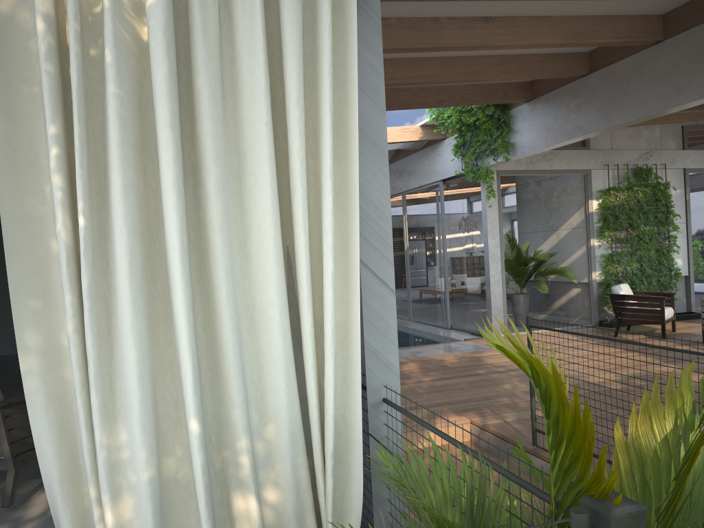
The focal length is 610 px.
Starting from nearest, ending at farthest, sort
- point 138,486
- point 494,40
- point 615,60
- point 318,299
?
point 138,486, point 318,299, point 494,40, point 615,60

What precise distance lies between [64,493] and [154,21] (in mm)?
1496

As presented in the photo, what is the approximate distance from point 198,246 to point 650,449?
1443mm

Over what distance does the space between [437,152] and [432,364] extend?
4895 mm

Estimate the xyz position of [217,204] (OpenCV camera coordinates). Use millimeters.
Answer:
(-434, -192, 1967)

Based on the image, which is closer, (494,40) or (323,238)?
(323,238)

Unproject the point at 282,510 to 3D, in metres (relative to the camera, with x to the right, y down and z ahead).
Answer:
(-0.24, 0.85, 2.11)

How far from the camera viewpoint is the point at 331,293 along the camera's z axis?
2.10 meters

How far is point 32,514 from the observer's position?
3.64m

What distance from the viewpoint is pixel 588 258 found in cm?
1029

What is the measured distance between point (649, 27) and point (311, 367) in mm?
5758

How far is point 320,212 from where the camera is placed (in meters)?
2.16

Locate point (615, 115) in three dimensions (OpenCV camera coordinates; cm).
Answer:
(296, -166, 683)

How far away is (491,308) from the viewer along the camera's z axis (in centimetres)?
969

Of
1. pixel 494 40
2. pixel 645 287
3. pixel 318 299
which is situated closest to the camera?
pixel 318 299

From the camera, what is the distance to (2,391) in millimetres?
7542

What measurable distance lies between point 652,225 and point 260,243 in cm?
1010

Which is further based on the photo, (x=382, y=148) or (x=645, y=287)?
(x=645, y=287)

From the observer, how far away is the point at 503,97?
27.0ft

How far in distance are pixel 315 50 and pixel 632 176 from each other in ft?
31.9

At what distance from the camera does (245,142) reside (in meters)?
2.06

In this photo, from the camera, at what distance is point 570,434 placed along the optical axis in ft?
3.81

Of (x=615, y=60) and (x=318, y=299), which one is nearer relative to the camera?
(x=318, y=299)
